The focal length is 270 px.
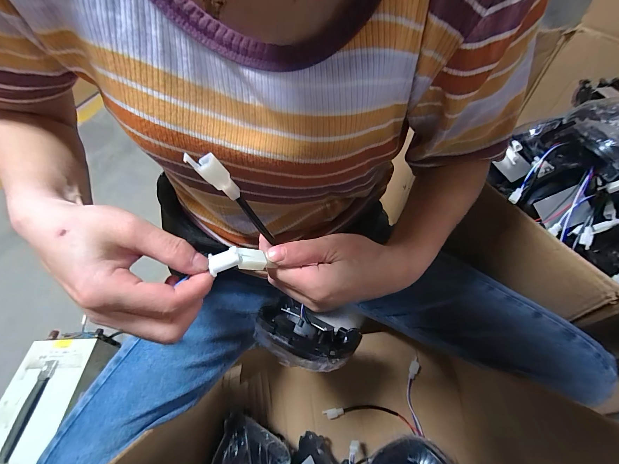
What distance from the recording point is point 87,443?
0.263 m

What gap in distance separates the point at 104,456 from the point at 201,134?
32.0cm

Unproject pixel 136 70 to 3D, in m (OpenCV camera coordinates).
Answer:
(-0.109, -0.102, 0.174)

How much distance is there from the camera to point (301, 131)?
0.186m

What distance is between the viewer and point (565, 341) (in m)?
0.287

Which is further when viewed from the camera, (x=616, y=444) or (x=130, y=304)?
(x=616, y=444)

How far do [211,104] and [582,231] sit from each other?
0.582 m

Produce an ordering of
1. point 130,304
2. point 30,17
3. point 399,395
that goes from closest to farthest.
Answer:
point 130,304 → point 30,17 → point 399,395

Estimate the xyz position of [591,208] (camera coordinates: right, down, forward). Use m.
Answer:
(0.463, -0.038, 0.442)

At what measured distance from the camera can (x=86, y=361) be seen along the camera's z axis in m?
0.596

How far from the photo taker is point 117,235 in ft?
0.512

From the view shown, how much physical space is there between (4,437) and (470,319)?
0.834m

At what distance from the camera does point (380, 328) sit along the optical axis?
1.683 ft

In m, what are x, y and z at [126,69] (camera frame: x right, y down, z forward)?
(-0.116, -0.103, 0.175)

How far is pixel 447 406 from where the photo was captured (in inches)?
18.42

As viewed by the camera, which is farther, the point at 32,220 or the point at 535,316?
the point at 535,316

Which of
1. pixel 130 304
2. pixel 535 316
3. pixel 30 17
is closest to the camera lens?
pixel 130 304

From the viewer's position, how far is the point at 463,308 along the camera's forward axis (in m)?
0.341

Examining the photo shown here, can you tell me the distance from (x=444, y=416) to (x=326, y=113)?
542 millimetres

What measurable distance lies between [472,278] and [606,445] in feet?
0.582

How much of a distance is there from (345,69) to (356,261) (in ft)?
0.414

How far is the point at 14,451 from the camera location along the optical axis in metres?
0.496

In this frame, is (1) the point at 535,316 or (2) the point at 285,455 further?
(2) the point at 285,455
